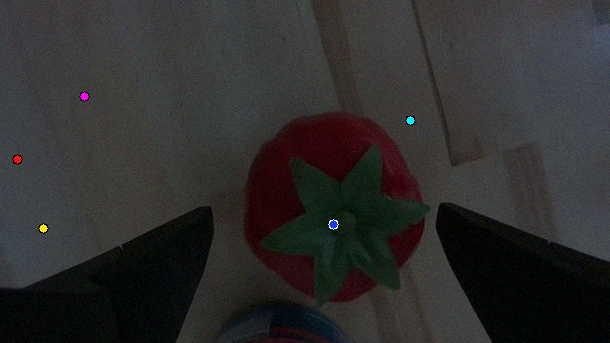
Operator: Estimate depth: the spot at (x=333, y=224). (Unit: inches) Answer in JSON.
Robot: {"value_in": 3.5}
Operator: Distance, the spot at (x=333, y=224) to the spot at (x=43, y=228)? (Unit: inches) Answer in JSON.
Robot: {"value_in": 5.9}
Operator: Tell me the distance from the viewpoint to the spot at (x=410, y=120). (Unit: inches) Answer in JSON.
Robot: {"value_in": 5.7}
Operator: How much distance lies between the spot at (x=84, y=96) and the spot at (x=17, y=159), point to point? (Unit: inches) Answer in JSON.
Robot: {"value_in": 1.8}
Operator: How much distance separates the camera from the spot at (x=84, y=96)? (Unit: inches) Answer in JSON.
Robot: {"value_in": 5.6}
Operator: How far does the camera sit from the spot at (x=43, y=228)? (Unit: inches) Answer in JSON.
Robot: {"value_in": 5.9}
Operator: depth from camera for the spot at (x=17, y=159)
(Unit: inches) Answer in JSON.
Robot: {"value_in": 5.7}
